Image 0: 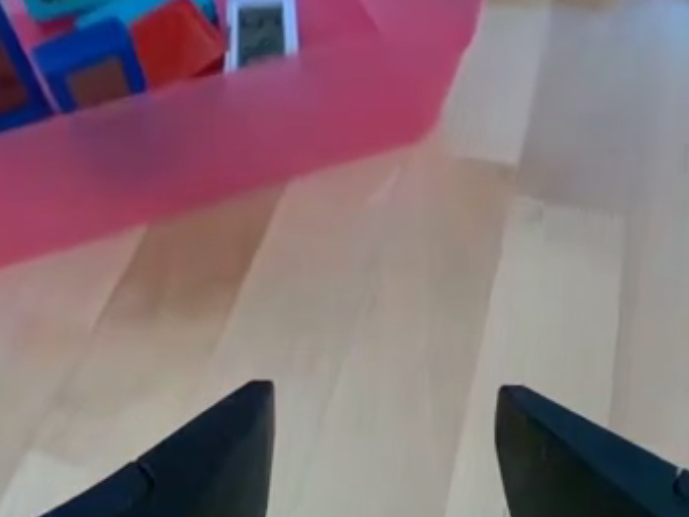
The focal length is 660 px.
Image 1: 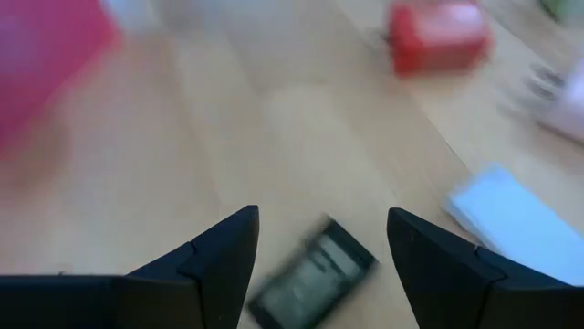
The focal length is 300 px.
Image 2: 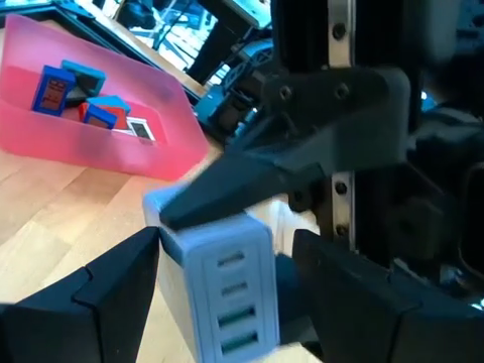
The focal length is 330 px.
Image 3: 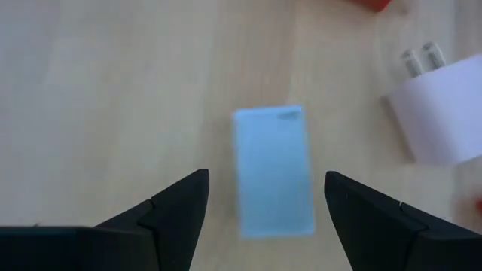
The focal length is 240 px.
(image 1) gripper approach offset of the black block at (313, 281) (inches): 0.9
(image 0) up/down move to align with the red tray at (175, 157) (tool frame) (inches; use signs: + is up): +0.8
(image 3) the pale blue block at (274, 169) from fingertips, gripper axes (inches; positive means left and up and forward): (-0.2, +0.0, +0.4)
